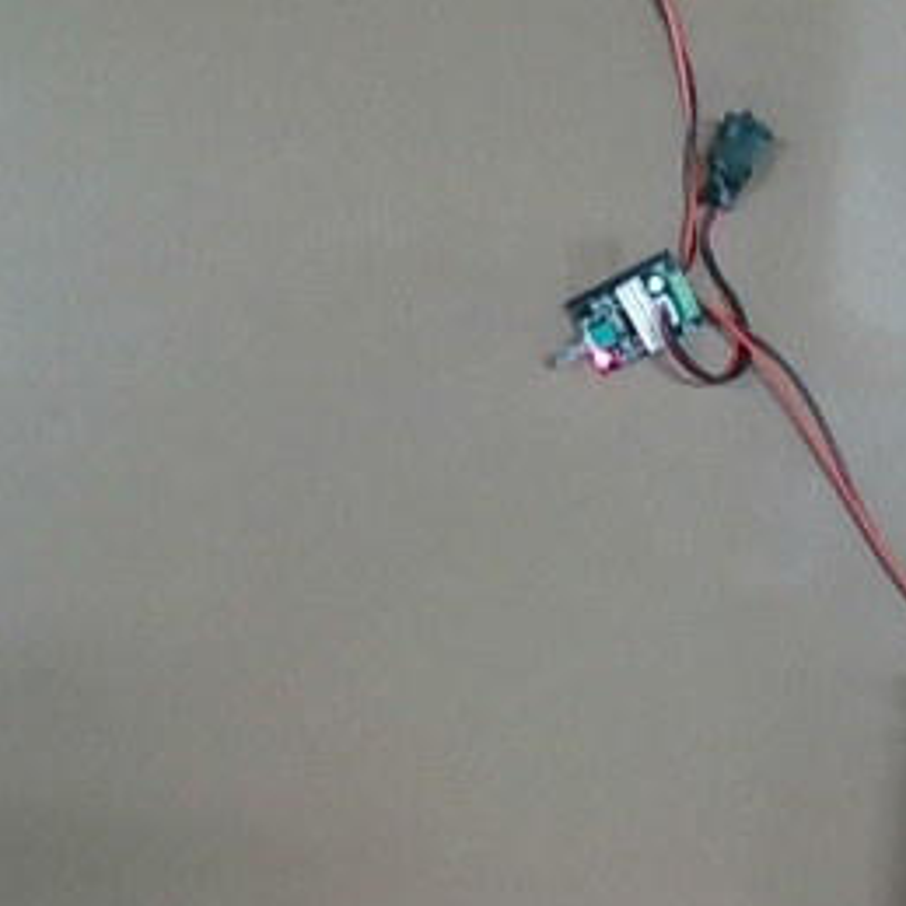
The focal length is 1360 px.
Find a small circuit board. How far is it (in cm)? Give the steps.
Location: (641, 306)
Opposite edges: (556, 354), (691, 286)
Size in the image = √((691 − 556)² + (354 − 286)²) = 151 px
Physical size ≈ 6.3 cm
Depth = focal length × physical size ÷ size in the image = 1360 × 6.3 ÷ 151 = 56.7 cm
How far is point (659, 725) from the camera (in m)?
0.598
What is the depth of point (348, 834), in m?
0.599
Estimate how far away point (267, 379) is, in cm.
57.9
